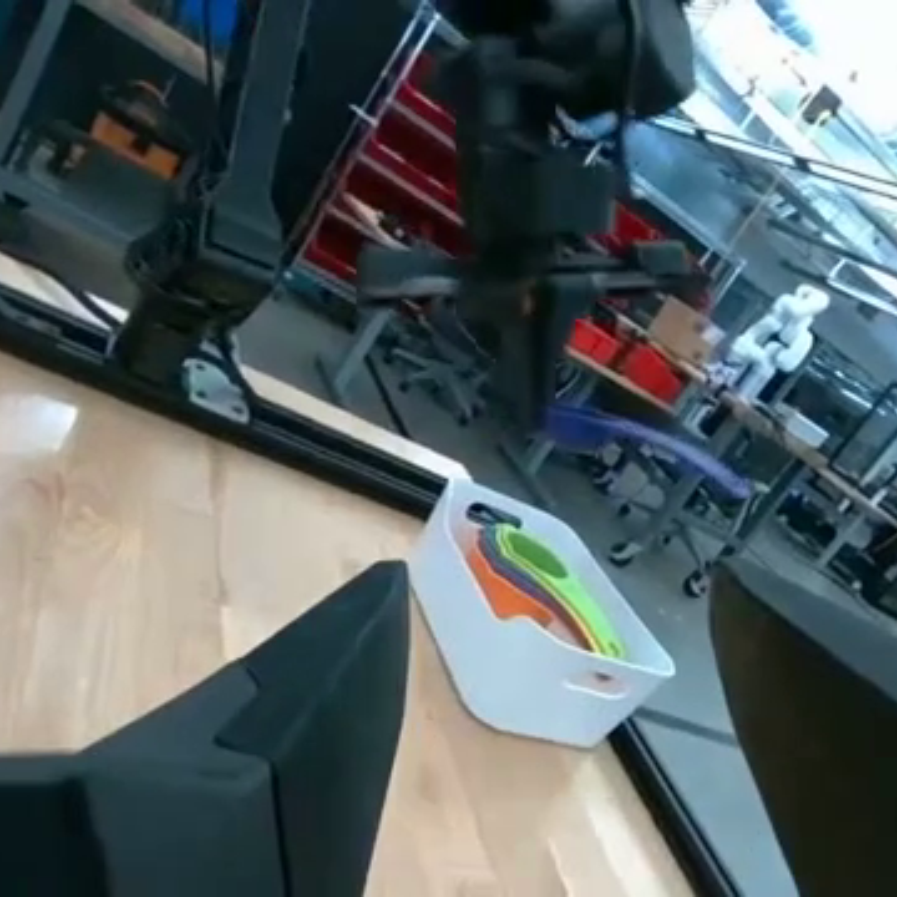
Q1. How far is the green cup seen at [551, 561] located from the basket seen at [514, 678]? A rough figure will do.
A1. 13 cm

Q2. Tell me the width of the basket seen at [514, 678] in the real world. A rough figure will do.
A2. 20 cm

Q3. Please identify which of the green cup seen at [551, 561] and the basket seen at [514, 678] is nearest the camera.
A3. The basket

